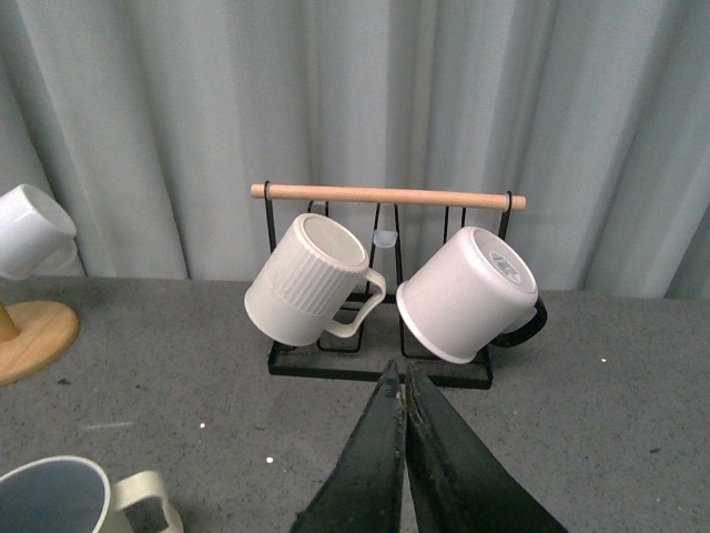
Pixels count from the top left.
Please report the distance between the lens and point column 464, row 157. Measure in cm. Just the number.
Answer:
51.0
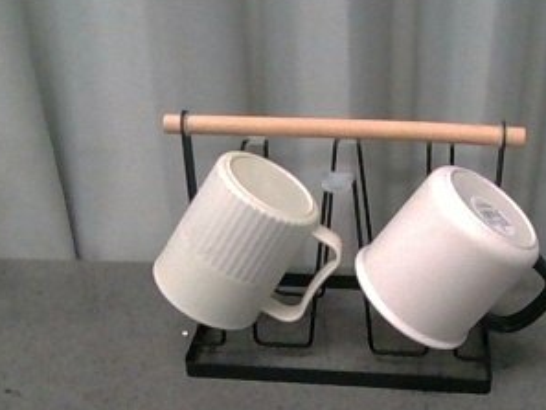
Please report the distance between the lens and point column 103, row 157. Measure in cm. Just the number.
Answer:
67.6
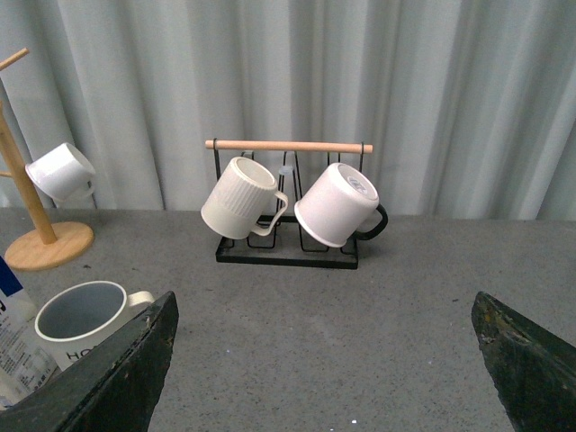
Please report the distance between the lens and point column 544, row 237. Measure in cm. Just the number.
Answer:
63.7
